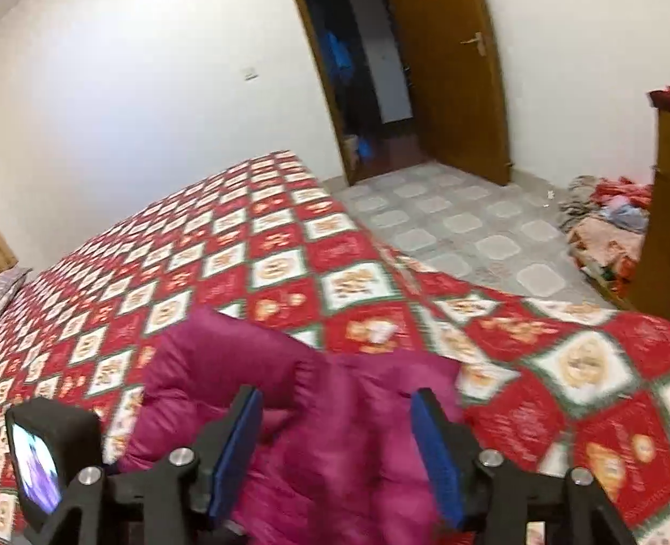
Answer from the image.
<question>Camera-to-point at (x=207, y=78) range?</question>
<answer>Depth: 1.640 m.</answer>
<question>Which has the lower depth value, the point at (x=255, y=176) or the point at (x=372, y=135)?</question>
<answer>The point at (x=255, y=176) sits closer.</answer>
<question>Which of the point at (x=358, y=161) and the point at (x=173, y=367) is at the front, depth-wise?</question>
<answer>The point at (x=173, y=367) is the nearer one.</answer>
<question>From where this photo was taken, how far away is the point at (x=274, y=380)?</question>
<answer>The point at (x=274, y=380) sits about 0.211 m away.</answer>
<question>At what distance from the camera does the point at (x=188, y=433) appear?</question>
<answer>Somewhere near 0.191 m.</answer>
